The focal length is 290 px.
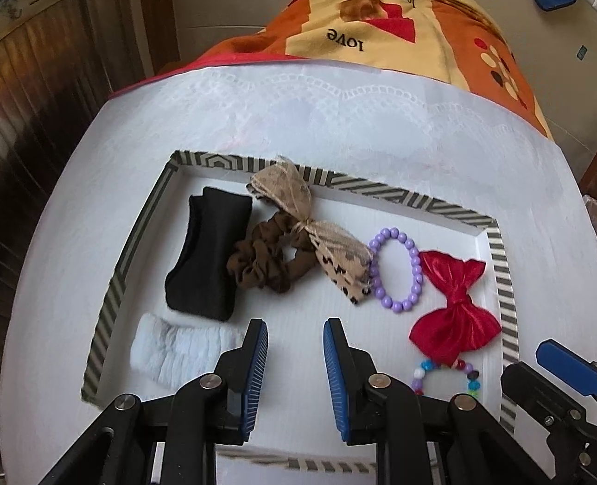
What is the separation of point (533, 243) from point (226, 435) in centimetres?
41.1

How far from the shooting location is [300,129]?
286mm

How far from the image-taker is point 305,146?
283 mm

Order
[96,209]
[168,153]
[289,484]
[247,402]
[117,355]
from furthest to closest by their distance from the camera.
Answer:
1. [168,153]
2. [96,209]
3. [117,355]
4. [289,484]
5. [247,402]

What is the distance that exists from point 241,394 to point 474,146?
1.235 ft

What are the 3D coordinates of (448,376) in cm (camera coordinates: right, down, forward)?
(12.9, 11.3, 20.0)

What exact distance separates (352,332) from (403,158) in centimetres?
19.5

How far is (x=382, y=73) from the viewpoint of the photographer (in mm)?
303

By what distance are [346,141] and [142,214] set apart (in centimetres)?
21.2

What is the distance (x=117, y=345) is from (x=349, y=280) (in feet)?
0.612

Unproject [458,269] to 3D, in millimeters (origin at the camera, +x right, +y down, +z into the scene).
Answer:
(147, 24, 233)

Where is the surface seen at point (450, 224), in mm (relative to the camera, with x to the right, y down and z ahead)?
(160, -20, 269)

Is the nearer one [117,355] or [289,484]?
[289,484]

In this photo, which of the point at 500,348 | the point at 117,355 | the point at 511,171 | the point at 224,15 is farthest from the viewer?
the point at 224,15

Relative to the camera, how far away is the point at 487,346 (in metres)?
0.213

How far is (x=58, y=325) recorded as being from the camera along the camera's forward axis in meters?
0.180

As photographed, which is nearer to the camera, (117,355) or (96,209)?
(117,355)

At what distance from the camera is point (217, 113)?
283mm

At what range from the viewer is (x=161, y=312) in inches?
7.97

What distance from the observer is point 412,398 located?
6.7 centimetres

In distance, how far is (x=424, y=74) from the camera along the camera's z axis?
0.999ft

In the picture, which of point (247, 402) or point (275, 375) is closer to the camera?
point (247, 402)

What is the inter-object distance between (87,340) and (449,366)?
0.985ft
